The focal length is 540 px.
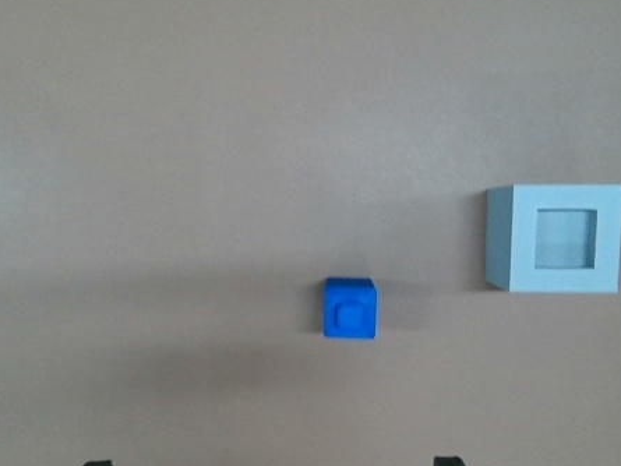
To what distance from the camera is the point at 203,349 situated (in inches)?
21.58

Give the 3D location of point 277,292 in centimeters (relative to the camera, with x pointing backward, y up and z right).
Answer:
(-54.2, -6.1, -3.4)

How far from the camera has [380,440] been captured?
1.782 feet

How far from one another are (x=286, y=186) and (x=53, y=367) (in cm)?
31.1

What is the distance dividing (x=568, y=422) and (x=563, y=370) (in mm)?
55

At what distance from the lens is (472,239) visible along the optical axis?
0.530 m

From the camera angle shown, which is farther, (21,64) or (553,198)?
(21,64)

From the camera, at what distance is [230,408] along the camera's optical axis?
1.802 feet

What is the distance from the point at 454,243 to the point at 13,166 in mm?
450

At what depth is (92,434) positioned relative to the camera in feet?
1.829

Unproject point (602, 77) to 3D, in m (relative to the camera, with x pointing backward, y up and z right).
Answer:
(-0.517, 0.147, 0.277)

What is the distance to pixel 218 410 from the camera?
550 millimetres

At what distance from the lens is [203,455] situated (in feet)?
1.814

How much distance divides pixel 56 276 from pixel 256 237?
0.212 m

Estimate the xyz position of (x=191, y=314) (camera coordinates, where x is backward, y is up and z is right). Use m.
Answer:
(-0.547, -0.084, -0.121)

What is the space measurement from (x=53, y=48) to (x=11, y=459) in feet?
1.424

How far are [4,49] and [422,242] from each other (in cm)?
45.6

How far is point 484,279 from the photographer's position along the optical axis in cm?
53.1

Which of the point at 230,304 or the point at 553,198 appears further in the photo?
the point at 230,304

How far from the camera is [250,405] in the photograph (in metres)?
0.548
